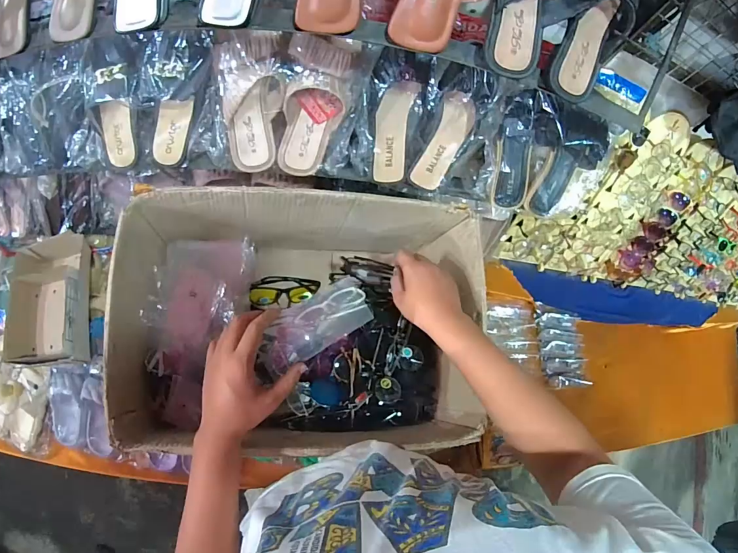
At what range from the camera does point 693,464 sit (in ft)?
5.40

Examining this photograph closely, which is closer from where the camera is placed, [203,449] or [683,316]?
[203,449]

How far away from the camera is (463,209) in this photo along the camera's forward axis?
0.60m

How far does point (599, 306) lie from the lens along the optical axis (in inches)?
42.56

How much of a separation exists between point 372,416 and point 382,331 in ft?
0.47

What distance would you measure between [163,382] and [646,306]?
4.446 feet

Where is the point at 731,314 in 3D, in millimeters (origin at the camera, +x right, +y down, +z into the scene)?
(1545, 98, 1198)

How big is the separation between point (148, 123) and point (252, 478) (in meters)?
0.67

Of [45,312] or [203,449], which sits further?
[45,312]

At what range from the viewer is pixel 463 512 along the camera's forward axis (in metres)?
0.23

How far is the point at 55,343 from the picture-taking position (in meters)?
0.60

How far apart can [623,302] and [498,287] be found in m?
0.50

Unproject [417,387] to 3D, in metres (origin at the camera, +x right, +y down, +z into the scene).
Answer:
(0.084, 0.193, 0.686)

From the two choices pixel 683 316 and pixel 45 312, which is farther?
pixel 683 316

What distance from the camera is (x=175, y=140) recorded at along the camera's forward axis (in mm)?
496

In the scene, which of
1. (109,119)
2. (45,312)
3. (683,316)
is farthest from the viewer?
(683,316)

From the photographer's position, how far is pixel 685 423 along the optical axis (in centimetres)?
103.2

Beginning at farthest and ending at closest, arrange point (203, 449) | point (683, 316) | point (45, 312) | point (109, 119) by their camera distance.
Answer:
point (683, 316), point (45, 312), point (109, 119), point (203, 449)

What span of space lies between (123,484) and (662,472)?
8.511 feet

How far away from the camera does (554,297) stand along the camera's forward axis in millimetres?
1062

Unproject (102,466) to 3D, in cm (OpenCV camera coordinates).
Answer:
(-55.6, 36.3, 62.2)

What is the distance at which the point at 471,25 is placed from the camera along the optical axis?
1.515 ft

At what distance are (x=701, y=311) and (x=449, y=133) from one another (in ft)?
4.23
